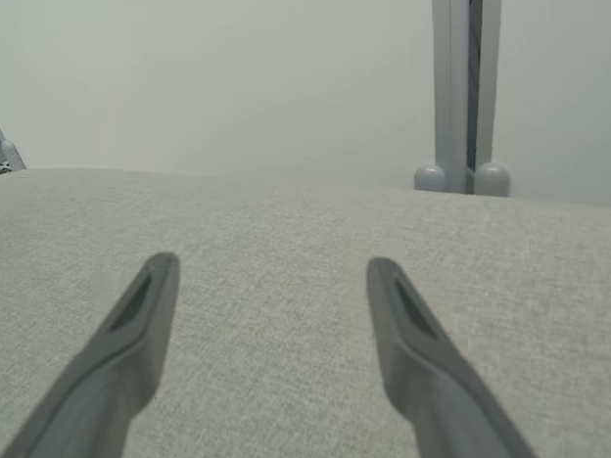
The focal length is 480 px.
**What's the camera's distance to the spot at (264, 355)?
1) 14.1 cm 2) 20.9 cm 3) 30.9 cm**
2) 20.9 cm

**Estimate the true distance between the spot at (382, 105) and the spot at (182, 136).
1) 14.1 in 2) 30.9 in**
1) 14.1 in

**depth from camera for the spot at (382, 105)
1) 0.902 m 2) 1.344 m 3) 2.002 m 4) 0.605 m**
4) 0.605 m

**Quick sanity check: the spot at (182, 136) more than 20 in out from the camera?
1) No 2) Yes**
2) Yes

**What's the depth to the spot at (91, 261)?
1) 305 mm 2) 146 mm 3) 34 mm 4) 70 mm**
1) 305 mm

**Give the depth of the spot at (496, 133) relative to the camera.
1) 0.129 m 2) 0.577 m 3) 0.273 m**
2) 0.577 m

